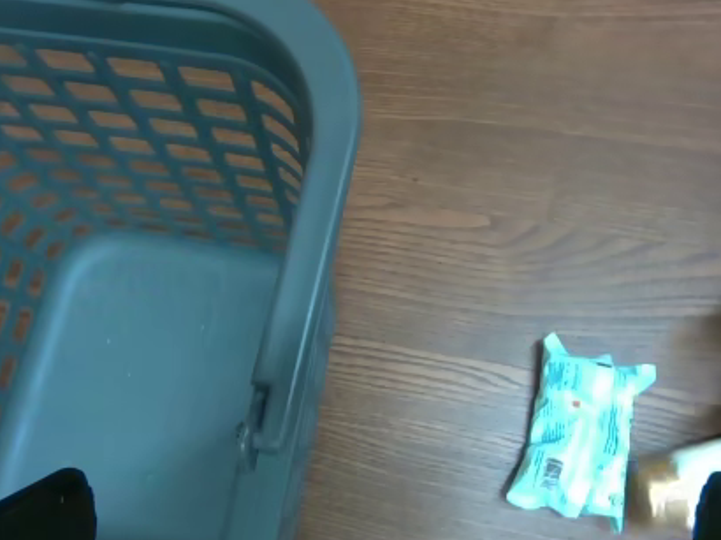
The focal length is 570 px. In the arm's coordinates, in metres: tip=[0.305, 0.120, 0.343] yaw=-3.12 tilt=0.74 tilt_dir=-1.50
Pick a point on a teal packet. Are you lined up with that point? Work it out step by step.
Teal packet: pixel (570, 477)
Where the gripper would land if it went straight down: (404, 473)
Gap right in the image: about 0.117 m
Gap up in the image: about -0.001 m
Image right, in the arm's axes = (cos(yaw), sin(yaw)) = (cos(-3.12), sin(-3.12)) = (-1.000, -0.022)
Image up, in the arm's axes = (-sin(yaw), cos(yaw)) = (0.022, -1.000)
Move = gap right * image right + gap up * image up = 0.117 * (-1.000, -0.022) + (-0.001) * (0.022, -1.000) = (-0.117, -0.002) m
Goal = tip + move = (0.305, 0.120) + (-0.117, -0.002) = (0.188, 0.118) m
Length of the move = sqrt((-0.117)^2 + (-0.002)^2) = 0.117 m
Lined up (within 0.02 m)? 0.117 >= 0.02, so no
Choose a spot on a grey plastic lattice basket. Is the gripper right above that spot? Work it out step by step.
Grey plastic lattice basket: pixel (90, 134)
Where the gripper would land if it went straight down: (404, 473)
Gap right in the image: about -0.175 m
Gap up in the image: about 0.183 m
Image right, in the arm's axes = (cos(yaw), sin(yaw)) = (cos(-3.12), sin(-3.12)) = (-1.000, -0.022)
Image up, in the arm's axes = (-sin(yaw), cos(yaw)) = (0.022, -1.000)
Move = gap right * image right + gap up * image up = -0.175 * (-1.000, -0.022) + 0.183 * (0.022, -1.000) = (0.179, -0.179) m
Goal = tip + move = (0.305, 0.120) + (0.179, -0.179) = (0.484, -0.059) m
Length of the move = sqrt(0.179^2 + (-0.179)^2) = 0.253 m
Lined up (within 0.02 m)? 0.253 >= 0.02, so no
